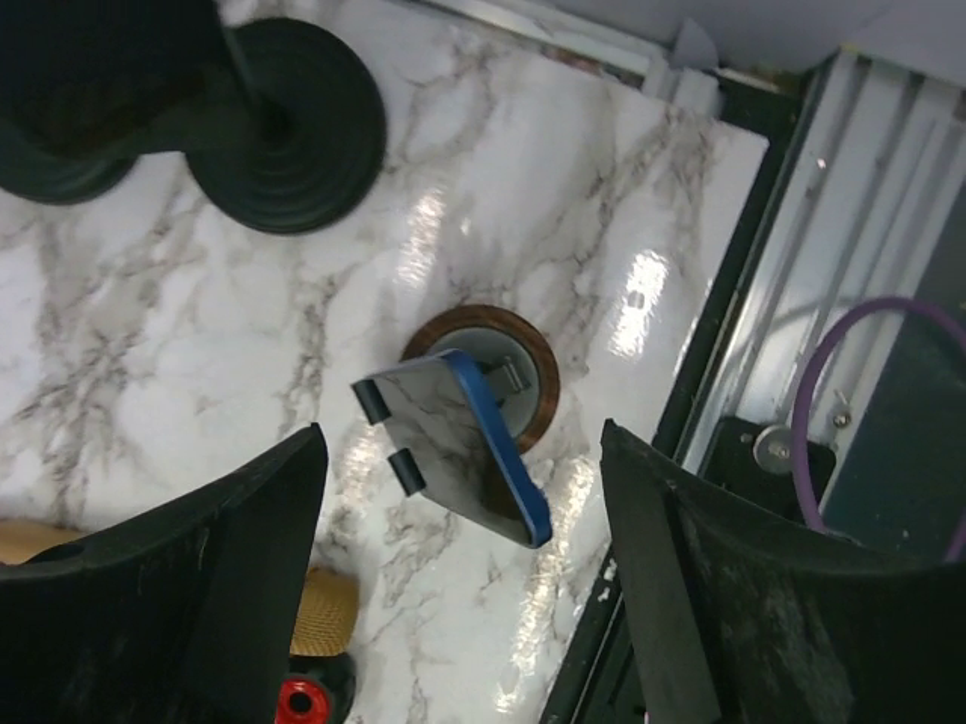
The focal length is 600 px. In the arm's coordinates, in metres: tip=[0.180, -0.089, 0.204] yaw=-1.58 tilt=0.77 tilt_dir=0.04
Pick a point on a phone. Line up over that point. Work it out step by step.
Phone: at (468, 471)
Where the gripper would land: (472, 418)
Gap right in the picture ≈ -0.004 m
Gap up in the picture ≈ -0.026 m
Picture right, in the arm's axes = (cos(yaw), sin(yaw)) = (cos(-1.58), sin(-1.58)) = (-0.009, -1.000)
Picture up, in the arm's axes = (-sin(yaw), cos(yaw)) = (1.000, -0.009)
Move = gap right × picture right + gap up × picture up = -0.004 × (-0.009, -1.000) + (-0.026) × (1.000, -0.009) = (-0.026, 0.004) m
Target = tip + move = (0.180, -0.089) + (-0.026, 0.004) = (0.154, -0.085) m
Distance to move = √((-0.026)² + 0.004²) = 0.026 m
Already lined up (within 0.02 m)? 0.026 ≥ 0.02, so no
